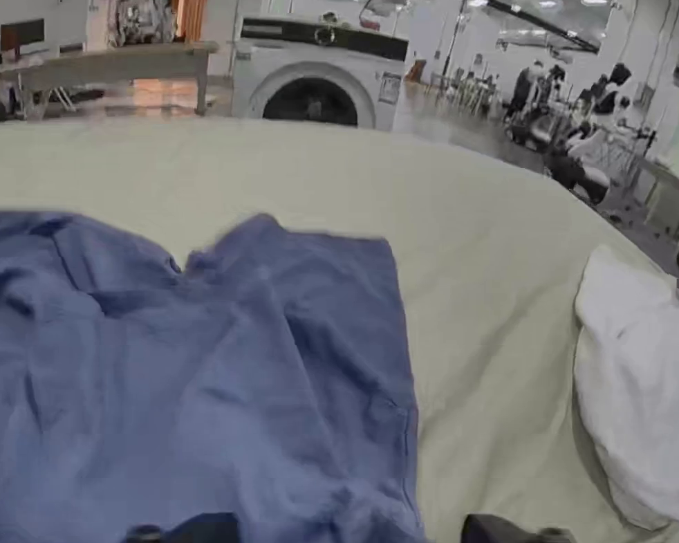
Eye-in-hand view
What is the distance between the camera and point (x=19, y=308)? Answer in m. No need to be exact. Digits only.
0.24
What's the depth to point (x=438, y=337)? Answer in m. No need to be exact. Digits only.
0.29
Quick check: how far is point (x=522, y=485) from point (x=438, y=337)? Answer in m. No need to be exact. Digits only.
0.13
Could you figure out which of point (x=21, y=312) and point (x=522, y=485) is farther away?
point (x=21, y=312)
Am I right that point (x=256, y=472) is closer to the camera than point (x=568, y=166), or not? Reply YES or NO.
YES
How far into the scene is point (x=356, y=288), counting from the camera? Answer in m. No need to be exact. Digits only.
0.32
